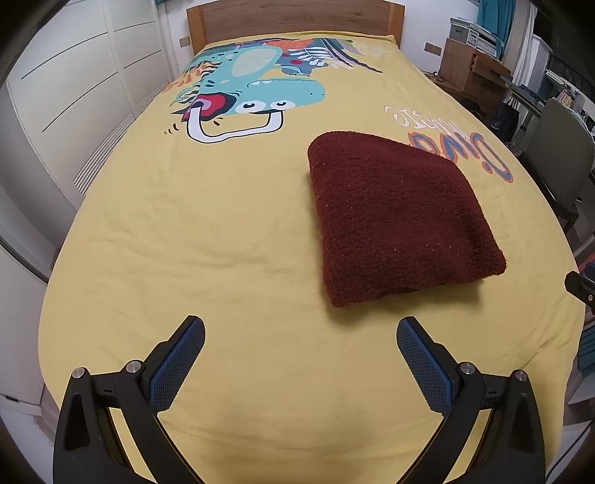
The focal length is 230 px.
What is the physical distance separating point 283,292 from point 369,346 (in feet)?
0.367

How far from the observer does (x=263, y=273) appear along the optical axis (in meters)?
0.264

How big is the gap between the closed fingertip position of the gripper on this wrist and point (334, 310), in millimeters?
119

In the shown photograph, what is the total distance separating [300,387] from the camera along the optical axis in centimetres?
19.9

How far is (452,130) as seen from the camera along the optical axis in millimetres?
454

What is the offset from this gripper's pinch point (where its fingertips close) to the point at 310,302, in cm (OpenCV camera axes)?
(1.2, 2.4, 11.5)

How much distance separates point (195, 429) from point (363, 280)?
0.236m

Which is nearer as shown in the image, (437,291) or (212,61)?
(437,291)

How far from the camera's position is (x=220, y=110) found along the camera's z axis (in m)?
0.478

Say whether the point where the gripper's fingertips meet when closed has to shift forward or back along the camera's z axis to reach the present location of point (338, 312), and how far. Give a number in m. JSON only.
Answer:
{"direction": "forward", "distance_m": 0.107}

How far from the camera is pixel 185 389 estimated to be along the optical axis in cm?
18.9

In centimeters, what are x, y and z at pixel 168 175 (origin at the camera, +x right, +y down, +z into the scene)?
(-24.0, -13.2, 35.3)

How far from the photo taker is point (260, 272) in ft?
0.868

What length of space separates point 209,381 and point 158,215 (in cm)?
25.8

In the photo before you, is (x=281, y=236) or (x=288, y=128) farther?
(x=288, y=128)

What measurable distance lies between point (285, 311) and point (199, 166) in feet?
0.962

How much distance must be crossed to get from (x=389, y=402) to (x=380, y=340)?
0.071m

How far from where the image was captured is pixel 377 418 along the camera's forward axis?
0.576ft

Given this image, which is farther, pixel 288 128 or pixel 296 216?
pixel 288 128

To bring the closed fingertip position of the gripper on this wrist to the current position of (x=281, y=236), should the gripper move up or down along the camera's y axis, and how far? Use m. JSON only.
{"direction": "up", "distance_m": 0.049}

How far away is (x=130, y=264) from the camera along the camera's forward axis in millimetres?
265

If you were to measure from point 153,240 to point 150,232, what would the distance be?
2.0cm

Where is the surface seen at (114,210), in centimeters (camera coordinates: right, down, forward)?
(-34.5, -7.0, 31.8)

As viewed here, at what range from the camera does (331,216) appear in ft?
0.771

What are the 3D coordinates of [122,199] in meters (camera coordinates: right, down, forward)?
(-0.337, -0.092, 0.332)

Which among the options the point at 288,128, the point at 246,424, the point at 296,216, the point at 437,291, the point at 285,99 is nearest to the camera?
the point at 246,424

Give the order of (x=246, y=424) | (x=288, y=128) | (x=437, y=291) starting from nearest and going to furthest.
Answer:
(x=246, y=424)
(x=437, y=291)
(x=288, y=128)
